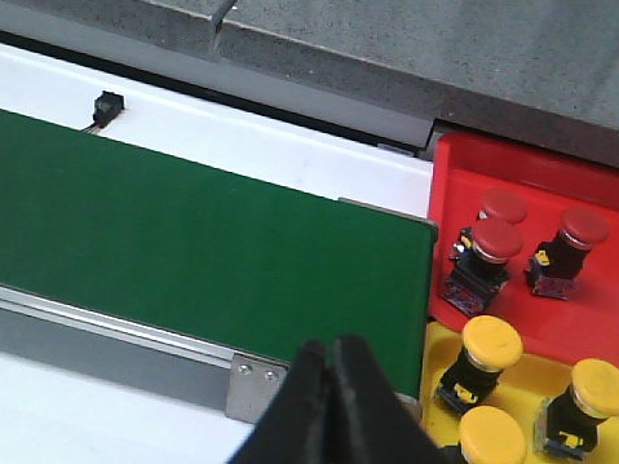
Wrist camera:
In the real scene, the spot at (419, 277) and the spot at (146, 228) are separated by 18.6 cm, point to point.
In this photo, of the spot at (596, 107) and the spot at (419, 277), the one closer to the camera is the spot at (419, 277).
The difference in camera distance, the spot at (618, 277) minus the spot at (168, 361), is 12.5 cm.
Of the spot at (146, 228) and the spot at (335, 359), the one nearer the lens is the spot at (335, 359).
